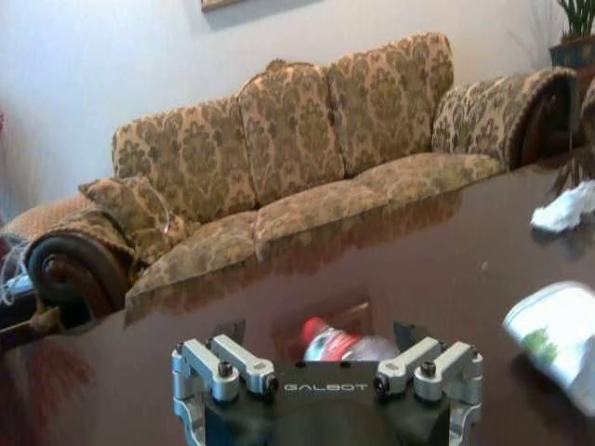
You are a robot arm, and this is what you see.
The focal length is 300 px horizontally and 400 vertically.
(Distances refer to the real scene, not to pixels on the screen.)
**How far from the point at [175, 167] is the point at [199, 234]?**
The distance is about 0.40 metres.

**Give the depth of the point at [354, 155] relative to the camera.**
Estimated at 1.71 metres.

**Which is the more distant of the point at [155, 280] and the point at [353, 83]?**
The point at [353, 83] lies farther out.

**How much further from the lens than the point at [199, 234] is the point at [315, 187]?**
0.25 metres more distance.

**What distance is the point at [22, 54] from the camera at?**
Estimated at 1.78 metres.

**What distance separates the point at [175, 167] from the camera?**
Around 1.66 metres.

**From the point at [22, 54], how far is the point at [315, 187]?**
I'd say 1.82 metres.

